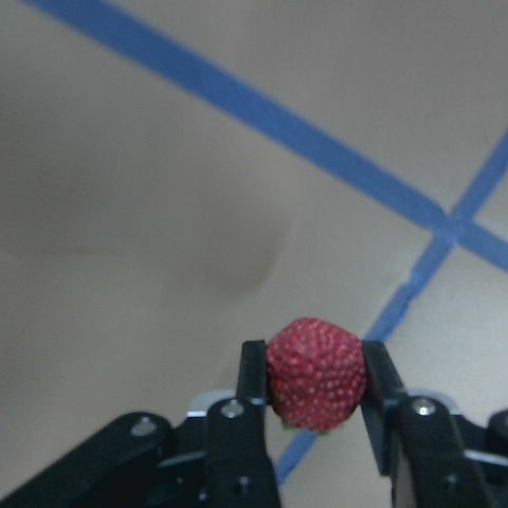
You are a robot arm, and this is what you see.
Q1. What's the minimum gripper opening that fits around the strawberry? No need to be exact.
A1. 3 cm

